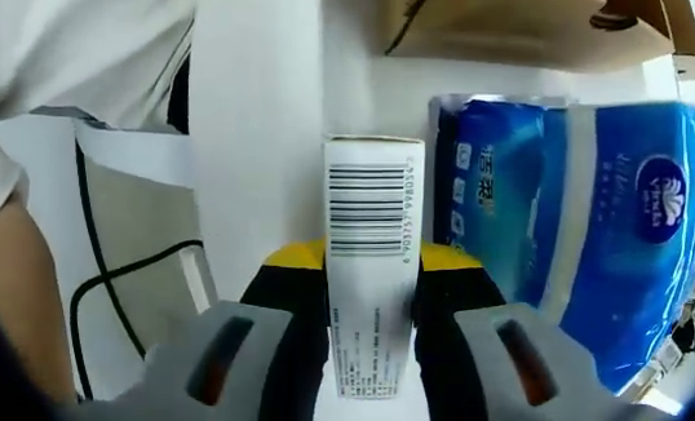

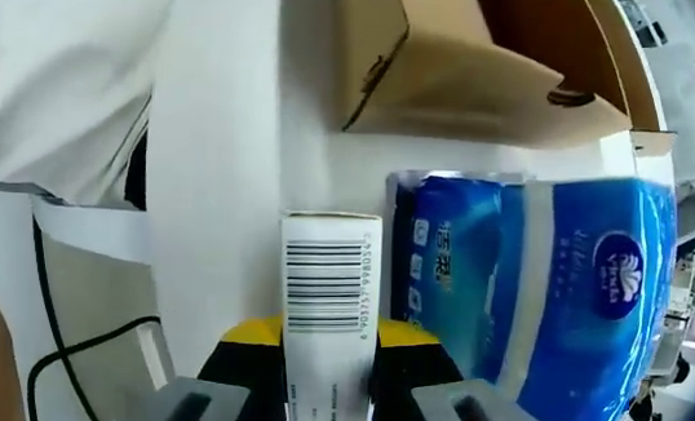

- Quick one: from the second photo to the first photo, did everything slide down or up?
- up
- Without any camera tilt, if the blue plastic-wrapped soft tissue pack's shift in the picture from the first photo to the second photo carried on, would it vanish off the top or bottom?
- bottom
